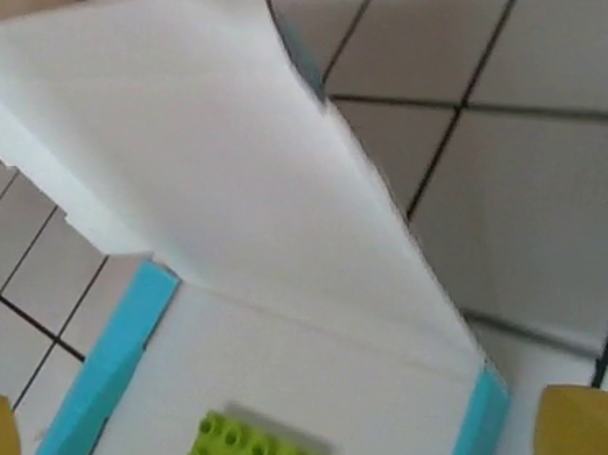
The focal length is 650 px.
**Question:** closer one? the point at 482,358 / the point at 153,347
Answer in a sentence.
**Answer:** The point at 482,358 is closer to the camera.

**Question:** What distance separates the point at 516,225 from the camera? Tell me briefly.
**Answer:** Looks like 27.5cm.

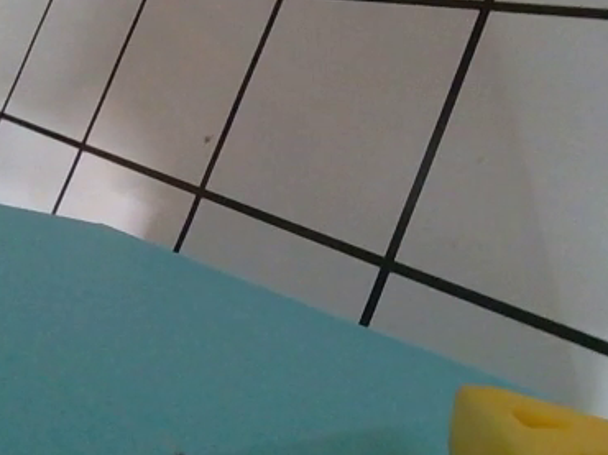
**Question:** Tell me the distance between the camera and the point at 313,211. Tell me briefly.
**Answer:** Looks like 25.4cm.

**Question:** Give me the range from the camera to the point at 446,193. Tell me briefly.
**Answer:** 22.6cm, roughly.

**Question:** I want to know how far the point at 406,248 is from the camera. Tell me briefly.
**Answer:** About 22.9cm from the camera.

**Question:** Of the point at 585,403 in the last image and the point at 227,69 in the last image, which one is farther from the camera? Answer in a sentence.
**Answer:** The point at 227,69 in the last image lies farther out.

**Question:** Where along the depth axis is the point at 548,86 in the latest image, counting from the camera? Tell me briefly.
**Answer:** 21.5cm or so.

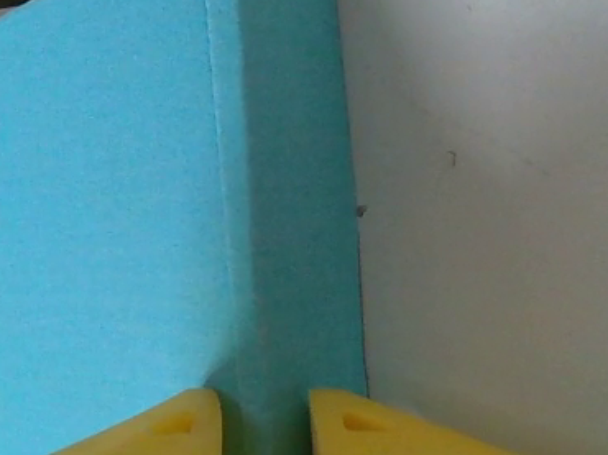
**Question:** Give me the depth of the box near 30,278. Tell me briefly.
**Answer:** 12.1cm.

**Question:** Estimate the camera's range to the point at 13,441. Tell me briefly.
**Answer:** Approximately 13.2cm.

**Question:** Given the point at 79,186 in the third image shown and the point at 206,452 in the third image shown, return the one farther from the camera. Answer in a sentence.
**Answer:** The point at 79,186 in the third image shown is further away.

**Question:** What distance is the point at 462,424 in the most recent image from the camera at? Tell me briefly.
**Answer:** Around 9.6cm.

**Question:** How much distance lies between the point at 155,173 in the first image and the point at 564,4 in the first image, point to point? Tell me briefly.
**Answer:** Close to 21.9cm.

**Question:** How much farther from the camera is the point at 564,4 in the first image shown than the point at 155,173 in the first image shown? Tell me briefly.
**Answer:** About 7.8cm.

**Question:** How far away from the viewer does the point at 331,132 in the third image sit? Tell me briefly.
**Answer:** Around 10.1cm.

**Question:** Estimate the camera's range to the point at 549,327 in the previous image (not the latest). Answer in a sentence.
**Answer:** The camera is 19.8cm from the point at 549,327 in the previous image (not the latest).

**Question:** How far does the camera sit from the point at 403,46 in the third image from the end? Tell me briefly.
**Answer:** Maybe 36.9cm.

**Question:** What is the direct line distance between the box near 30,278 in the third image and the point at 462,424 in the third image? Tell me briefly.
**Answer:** Close to 8.1cm.

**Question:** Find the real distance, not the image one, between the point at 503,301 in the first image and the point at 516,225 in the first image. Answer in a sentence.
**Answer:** They're about 3.4cm apart.

